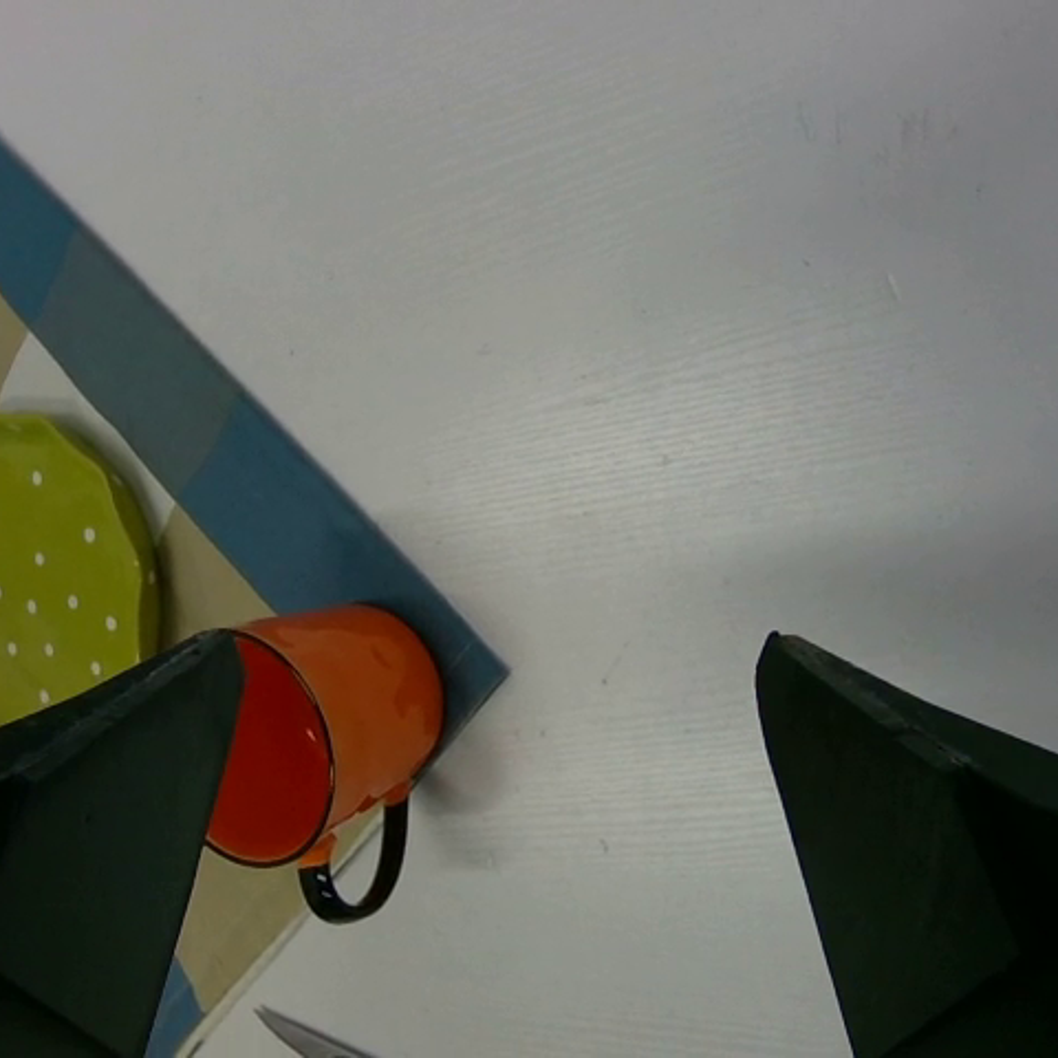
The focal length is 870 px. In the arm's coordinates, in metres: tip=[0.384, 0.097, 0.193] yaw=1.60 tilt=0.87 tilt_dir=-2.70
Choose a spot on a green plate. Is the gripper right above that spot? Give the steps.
Green plate: at (27, 545)
Spot straight below the gripper: (720, 546)
Gap right in the image ≈ -0.370 m
Gap up in the image ≈ -0.013 m
Image right, in the arm's axes = (cos(yaw), sin(yaw)) = (cos(1.60), sin(1.60)) = (-0.029, 1.000)
Image up, in the arm's axes = (-sin(yaw), cos(yaw)) = (-1.000, -0.029)
Move = gap right × image right + gap up × image up = -0.370 × (-0.029, 1.000) + (-0.013) × (-1.000, -0.029) = (0.024, -0.370) m
Goal = tip + move = (0.384, 0.097) + (0.024, -0.370) = (0.408, -0.273) m
Length of the move = √(0.024² + (-0.370)²) = 0.371 m
Lined up (within 0.02 m)? 0.371 ≥ 0.02, so no
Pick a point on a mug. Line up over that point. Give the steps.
Mug: at (340, 699)
Spot straight below the gripper: (720, 546)
Gap right in the image ≈ -0.118 m
Gap up in the image ≈ -0.053 m
Image right, in the arm's axes = (cos(yaw), sin(yaw)) = (cos(1.60), sin(1.60)) = (-0.029, 1.000)
Image up, in the arm's axes = (-sin(yaw), cos(yaw)) = (-1.000, -0.029)
Move = gap right × image right + gap up × image up = -0.118 × (-0.029, 1.000) + (-0.053) × (-1.000, -0.029) = (0.056, -0.116) m
Goal = tip + move = (0.384, 0.097) + (0.056, -0.116) = (0.440, -0.019) m
Length of the move = √(0.056² + (-0.116)²) = 0.129 m
Already lined up (within 0.02 m)? 0.129 ≥ 0.02, so no
